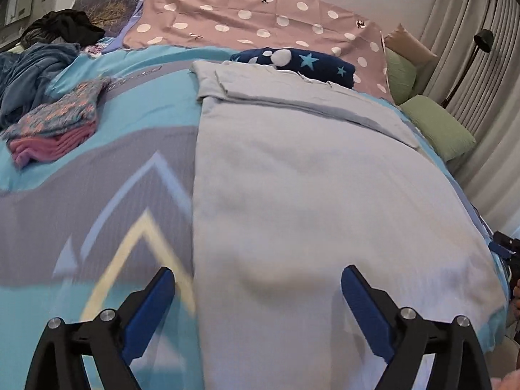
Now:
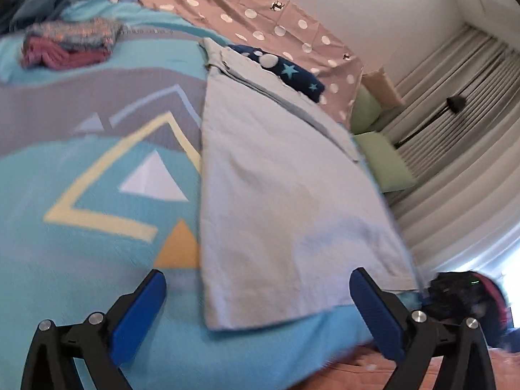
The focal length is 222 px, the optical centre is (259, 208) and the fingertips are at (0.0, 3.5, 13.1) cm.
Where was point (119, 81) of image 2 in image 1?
[93, 172]
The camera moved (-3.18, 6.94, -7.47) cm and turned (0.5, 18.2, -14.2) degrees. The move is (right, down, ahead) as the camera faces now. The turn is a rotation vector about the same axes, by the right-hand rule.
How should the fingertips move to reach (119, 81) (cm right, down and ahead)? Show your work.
In image 1: (93, 172)
Lens distortion: large, but it has little effect on this depth
Corrected for the turn = (93, 172) rotated by (-0.5, -18.2, 14.2) degrees = (-34, 95)
Disparity in x = -34 - 119 = -153 px
Pixels from centre = -34 - 259 = -293 px
Depth = (focal length × move right - pixels from centre × move ahead) / disparity = (222 × (-3.18) - (-293) × (-7.47)) / (-153) = (-705.96 - 2188.71) / (-153) = -2894.67 / (-153) = 18.9 cm
Right of the camera ≈ -16.4 cm
Down from the camera ≈ -14.9 cm
From the fingertips = (right, down, depth) - fingertips = (-16.4, -14.9, 18.9) - (0.0, 3.5, 13.1) = (-16.4, -18.4, 5.8) cm
Between the fingers? no
